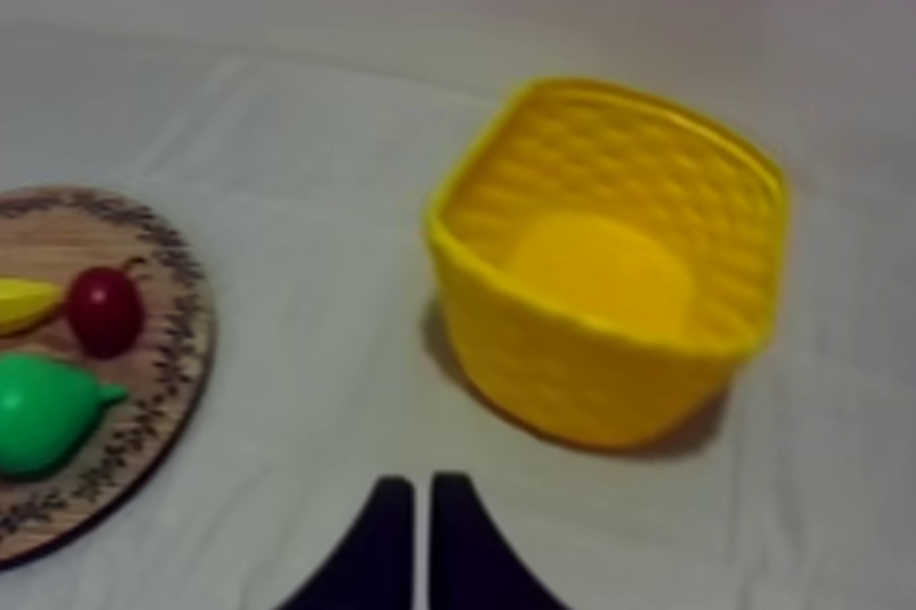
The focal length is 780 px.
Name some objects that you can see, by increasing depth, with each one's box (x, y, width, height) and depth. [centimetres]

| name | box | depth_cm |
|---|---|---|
| red toy cherry | [64, 266, 80, 92] | 40.7 |
| yellow basket | [426, 80, 362, 368] | 52.1 |

